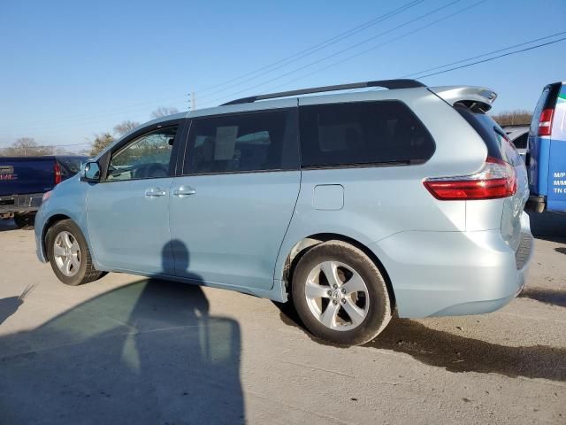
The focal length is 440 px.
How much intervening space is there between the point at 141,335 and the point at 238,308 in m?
0.92

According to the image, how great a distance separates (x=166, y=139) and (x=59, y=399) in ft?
7.90

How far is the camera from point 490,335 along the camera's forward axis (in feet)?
11.4

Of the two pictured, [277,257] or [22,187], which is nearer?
[277,257]

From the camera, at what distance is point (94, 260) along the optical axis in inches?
183

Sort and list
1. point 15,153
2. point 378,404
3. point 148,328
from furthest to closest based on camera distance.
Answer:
1. point 15,153
2. point 148,328
3. point 378,404

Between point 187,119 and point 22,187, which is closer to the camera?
point 187,119

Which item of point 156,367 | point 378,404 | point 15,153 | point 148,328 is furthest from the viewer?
point 15,153

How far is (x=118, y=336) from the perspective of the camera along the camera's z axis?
11.8 ft

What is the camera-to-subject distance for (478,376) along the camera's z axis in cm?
286

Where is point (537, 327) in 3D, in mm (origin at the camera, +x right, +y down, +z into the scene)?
(2081, 938, 3600)

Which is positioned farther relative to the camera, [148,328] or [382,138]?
[148,328]

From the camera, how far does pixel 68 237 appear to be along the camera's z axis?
4887mm

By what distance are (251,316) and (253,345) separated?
0.58 meters

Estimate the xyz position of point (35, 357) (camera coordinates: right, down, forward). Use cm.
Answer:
(-184, 108, 327)

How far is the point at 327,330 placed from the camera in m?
3.34

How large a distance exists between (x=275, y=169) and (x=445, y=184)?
1.29 meters

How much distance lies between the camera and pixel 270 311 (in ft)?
13.3

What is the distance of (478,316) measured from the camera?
3846 millimetres

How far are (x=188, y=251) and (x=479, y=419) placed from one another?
8.36ft

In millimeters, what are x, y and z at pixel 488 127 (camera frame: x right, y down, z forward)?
(1470, -604, 3145)

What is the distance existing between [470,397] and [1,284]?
514 cm

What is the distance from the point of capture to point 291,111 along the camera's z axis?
3531 millimetres
